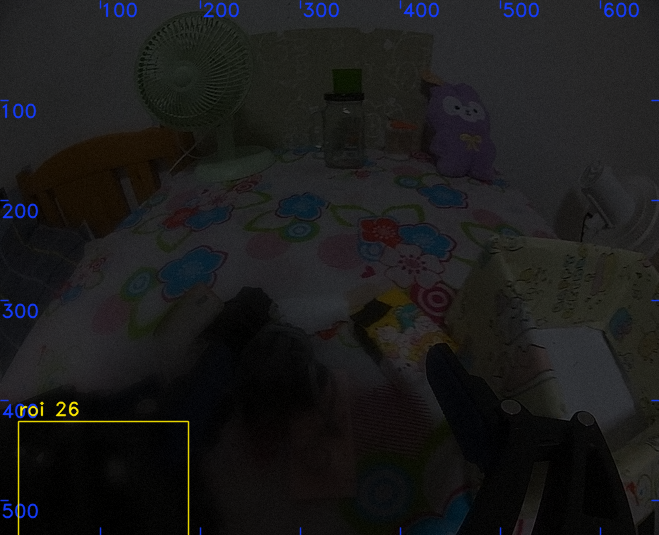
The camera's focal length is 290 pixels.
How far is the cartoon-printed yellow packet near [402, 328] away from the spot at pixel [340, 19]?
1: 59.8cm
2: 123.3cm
1
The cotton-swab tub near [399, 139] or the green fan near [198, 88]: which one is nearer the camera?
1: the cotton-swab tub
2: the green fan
2
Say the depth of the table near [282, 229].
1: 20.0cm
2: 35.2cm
2
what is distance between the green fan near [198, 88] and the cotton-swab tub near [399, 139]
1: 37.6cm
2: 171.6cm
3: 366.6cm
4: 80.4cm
1
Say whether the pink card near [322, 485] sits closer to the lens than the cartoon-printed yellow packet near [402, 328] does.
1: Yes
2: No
1
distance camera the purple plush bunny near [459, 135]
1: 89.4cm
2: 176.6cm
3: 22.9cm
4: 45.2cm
4
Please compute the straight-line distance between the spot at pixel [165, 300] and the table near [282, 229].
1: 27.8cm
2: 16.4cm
2
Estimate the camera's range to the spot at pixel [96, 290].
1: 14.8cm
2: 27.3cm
2
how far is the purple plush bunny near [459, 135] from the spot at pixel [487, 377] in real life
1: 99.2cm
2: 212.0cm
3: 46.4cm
3
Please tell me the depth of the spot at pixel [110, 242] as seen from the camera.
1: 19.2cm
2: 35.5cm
2
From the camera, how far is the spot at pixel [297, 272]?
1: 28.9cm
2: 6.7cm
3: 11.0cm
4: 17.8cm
1
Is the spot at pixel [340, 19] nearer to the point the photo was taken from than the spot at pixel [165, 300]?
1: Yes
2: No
2
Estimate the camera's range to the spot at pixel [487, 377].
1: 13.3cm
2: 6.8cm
1
